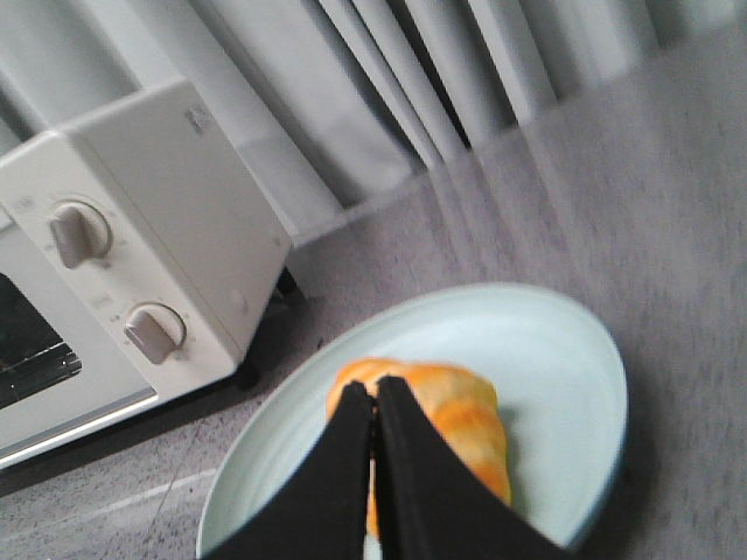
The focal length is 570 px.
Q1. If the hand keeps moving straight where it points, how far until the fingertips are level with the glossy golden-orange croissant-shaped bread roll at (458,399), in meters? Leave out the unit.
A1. 0.10

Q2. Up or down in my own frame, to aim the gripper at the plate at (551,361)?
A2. down

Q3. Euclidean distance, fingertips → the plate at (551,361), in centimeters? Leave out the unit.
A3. 17

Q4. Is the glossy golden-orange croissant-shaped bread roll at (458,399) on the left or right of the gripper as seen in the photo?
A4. right

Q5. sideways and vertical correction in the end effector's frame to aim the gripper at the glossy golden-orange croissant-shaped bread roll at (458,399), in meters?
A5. right by 0.03, then down by 0.06

